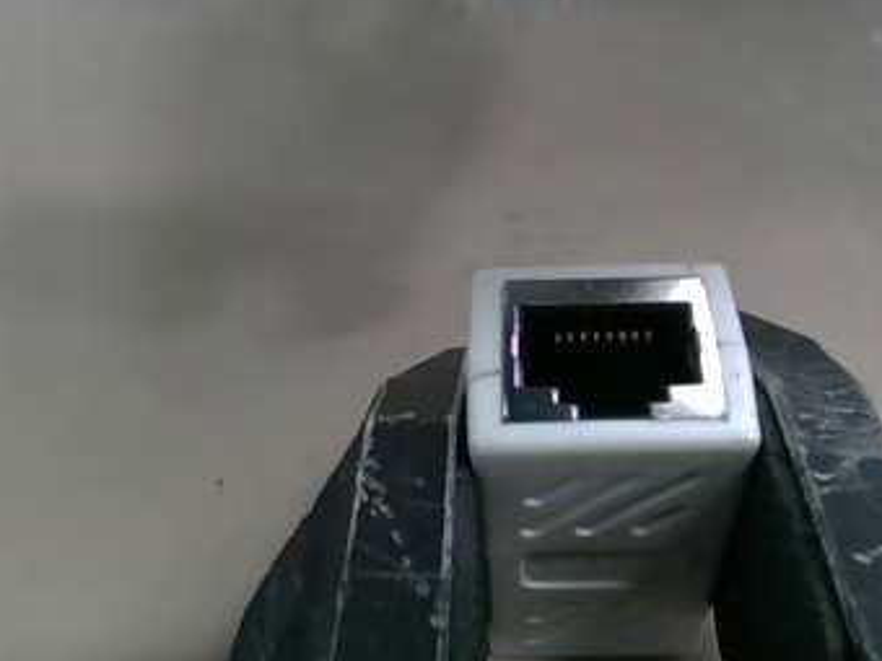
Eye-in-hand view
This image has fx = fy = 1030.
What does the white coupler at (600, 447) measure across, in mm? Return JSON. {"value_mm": 20}
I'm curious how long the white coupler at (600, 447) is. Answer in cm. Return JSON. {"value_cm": 3.4}
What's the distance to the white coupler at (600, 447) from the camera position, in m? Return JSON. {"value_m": 0.073}
